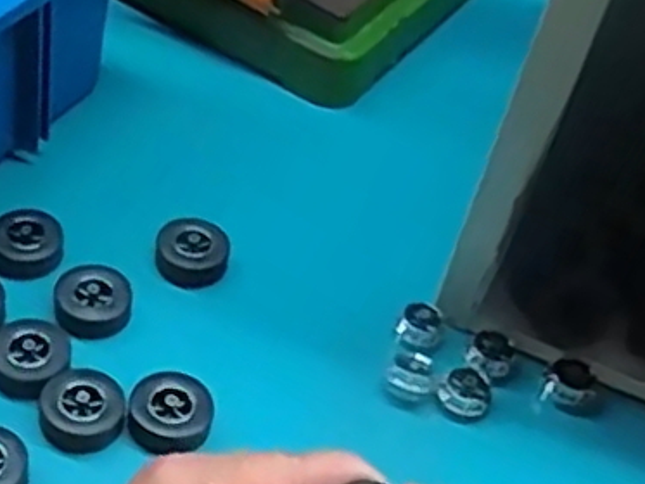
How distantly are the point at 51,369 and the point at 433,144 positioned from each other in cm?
30.1

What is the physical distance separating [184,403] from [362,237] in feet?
0.599

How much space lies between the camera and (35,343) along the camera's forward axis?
45.2 centimetres

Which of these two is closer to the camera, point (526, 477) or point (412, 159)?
point (526, 477)

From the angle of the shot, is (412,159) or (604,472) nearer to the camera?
(604,472)

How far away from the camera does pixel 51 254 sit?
0.504 meters

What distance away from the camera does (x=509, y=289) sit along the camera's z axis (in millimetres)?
517

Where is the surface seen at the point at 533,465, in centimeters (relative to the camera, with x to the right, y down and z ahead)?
(10.2, 11.0, 50.5)

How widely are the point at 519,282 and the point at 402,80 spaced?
218mm

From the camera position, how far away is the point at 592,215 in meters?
0.505

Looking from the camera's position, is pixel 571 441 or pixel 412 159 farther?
pixel 412 159

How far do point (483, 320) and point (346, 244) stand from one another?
0.329 ft

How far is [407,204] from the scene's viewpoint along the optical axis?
2.001 feet

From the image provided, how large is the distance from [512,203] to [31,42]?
0.824 ft

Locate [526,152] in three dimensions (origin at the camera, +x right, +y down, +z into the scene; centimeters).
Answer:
(8.7, -3.8, 45.7)

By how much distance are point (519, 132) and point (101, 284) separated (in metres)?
0.206

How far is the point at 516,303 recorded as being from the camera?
0.515 meters

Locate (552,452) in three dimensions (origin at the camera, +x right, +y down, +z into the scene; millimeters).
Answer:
(111, 104, 506)

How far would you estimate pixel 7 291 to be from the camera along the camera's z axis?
47.6 centimetres

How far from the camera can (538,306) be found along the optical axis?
0.512 metres

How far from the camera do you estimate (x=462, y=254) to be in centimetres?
50.1
